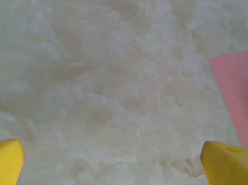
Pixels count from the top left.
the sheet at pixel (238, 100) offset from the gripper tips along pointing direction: 16.4 centimeters
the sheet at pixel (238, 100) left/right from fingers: right 19.3 centimeters
